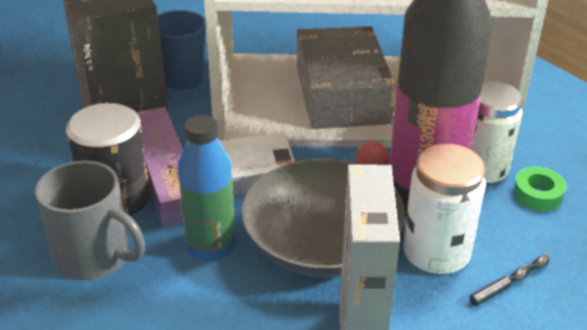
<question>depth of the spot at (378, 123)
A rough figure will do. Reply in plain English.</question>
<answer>The camera is separated from the spot at (378, 123) by 1016 millimetres.</answer>
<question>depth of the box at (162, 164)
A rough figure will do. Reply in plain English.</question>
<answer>The camera is separated from the box at (162, 164) by 913 millimetres.</answer>
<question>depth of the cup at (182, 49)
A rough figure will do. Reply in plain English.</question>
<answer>The camera is separated from the cup at (182, 49) by 1049 millimetres.</answer>
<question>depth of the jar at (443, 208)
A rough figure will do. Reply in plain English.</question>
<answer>The camera is separated from the jar at (443, 208) by 769 millimetres.</answer>
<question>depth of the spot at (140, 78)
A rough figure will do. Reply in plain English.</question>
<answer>The camera is separated from the spot at (140, 78) by 1007 millimetres.</answer>
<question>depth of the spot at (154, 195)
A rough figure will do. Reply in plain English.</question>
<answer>The camera is separated from the spot at (154, 195) by 898 millimetres.</answer>
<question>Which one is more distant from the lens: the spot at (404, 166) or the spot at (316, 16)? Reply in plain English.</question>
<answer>Of the spot at (404, 166) and the spot at (316, 16), the one with the larger depth is the spot at (316, 16).</answer>
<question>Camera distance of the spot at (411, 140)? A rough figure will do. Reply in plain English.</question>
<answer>The spot at (411, 140) appears at a camera distance of 836 millimetres.</answer>
